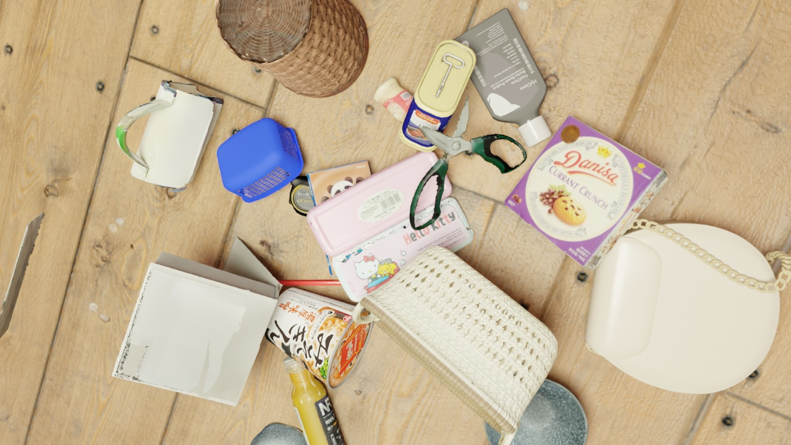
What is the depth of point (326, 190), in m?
0.795
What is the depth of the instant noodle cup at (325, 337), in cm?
82.2
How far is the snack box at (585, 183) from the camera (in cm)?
72.3
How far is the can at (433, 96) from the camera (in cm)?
72.6
